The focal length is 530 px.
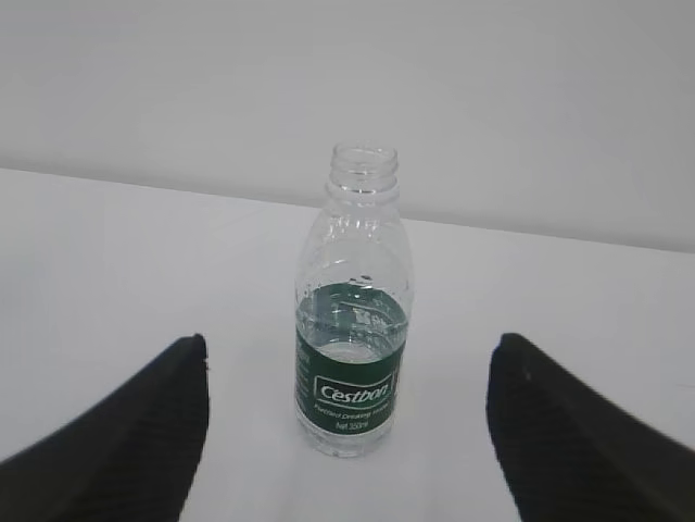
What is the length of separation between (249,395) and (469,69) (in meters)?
0.318

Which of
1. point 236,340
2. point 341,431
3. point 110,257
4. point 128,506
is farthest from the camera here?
point 110,257

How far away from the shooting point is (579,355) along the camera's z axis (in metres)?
0.376

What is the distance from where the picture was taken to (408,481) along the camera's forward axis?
0.290 m

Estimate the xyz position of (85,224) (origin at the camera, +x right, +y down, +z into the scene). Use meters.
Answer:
(-0.239, -0.015, 0.484)

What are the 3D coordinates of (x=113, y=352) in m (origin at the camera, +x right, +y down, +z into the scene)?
(-0.157, 0.074, 0.356)

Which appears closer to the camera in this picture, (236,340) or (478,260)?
(236,340)

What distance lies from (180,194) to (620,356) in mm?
417

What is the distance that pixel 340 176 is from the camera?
0.734 ft

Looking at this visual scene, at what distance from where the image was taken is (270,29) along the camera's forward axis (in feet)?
1.514

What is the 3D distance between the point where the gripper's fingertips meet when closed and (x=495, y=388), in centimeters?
3.4

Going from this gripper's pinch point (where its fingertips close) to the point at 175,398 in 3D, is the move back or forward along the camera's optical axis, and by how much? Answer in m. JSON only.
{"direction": "back", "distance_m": 0.023}

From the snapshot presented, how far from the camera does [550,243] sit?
497 millimetres

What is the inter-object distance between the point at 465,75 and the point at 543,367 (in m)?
0.401

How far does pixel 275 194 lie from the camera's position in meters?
0.559

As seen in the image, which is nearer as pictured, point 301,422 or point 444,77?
point 301,422

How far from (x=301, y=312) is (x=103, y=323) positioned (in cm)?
19.5

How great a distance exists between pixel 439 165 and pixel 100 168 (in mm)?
357

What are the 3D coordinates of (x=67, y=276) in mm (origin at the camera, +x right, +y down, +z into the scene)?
(-221, 28, 421)

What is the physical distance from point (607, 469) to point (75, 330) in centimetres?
37.6

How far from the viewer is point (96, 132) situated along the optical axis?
0.547 meters

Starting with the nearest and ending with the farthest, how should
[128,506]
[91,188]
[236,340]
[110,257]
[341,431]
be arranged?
1. [128,506]
2. [341,431]
3. [236,340]
4. [110,257]
5. [91,188]

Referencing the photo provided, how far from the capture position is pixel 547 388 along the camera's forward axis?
0.092 metres

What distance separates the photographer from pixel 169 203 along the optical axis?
52.4 cm

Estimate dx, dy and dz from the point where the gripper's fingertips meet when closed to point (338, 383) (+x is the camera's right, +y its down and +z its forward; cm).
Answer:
(-0.5, 4.3, 13.8)

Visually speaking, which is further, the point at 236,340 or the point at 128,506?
the point at 236,340

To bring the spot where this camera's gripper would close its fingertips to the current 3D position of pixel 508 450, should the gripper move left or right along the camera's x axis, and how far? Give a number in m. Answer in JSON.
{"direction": "right", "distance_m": 0.033}
